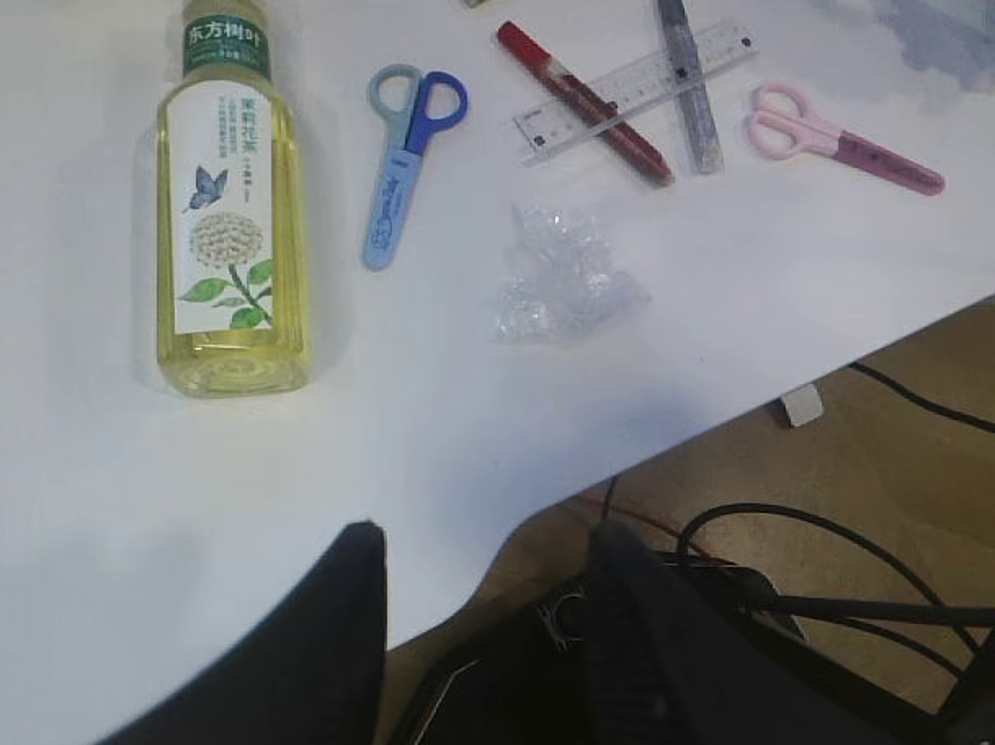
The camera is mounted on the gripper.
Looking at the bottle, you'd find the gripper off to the right in this shot.
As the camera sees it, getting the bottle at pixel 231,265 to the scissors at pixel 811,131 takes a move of 11.7 in right, 3.8 in up and 5.7 in forward.
